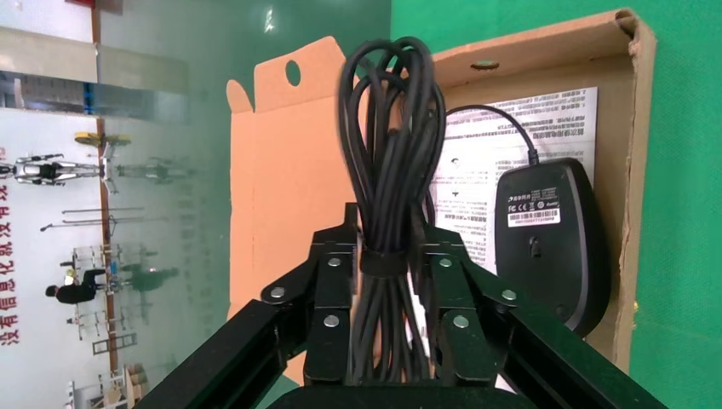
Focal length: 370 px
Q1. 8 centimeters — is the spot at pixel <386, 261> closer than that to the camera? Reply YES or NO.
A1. NO

